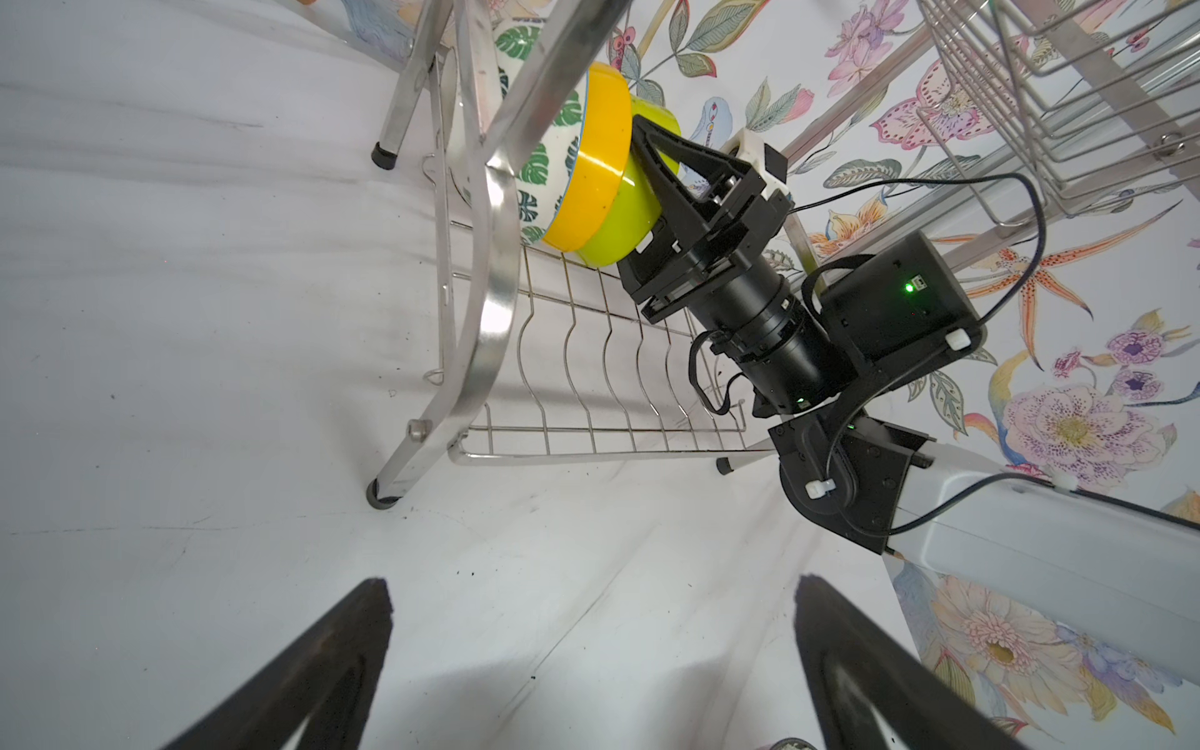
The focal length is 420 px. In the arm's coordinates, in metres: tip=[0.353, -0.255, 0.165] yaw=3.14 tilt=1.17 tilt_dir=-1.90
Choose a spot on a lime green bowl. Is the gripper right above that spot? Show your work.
Lime green bowl: pixel (624, 214)
Where the gripper would land: (386, 644)
Offset right in the image ≈ 0.057 m
Offset up in the image ≈ 0.210 m
Image right, in the arm's axes = (cos(yaw), sin(yaw)) = (cos(3.14), sin(3.14)) = (-1.000, 0.002)
Image up, in the arm's axes = (-sin(yaw), cos(yaw)) = (-0.002, -1.000)
Move = offset right × image right + offset up × image up = 0.057 × (-1.000, 0.002) + 0.210 × (-0.002, -1.000) = (-0.057, -0.210) m
Target = tip + move = (0.353, -0.255) + (-0.057, -0.210) = (0.296, -0.465) m
Length of the move = √((-0.057)² + (-0.210)²) = 0.218 m
Lined up (within 0.02 m)? 0.218 ≥ 0.02, so no
